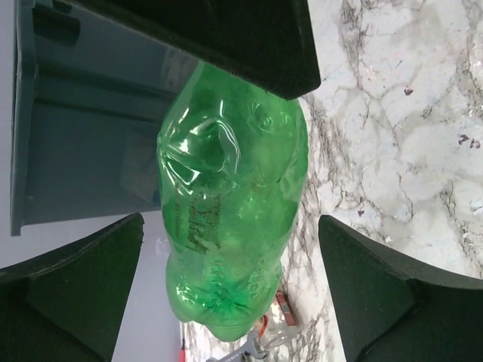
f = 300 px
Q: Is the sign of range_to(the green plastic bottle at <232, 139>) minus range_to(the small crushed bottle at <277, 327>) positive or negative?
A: negative
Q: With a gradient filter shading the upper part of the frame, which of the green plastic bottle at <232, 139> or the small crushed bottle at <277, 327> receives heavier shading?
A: the green plastic bottle
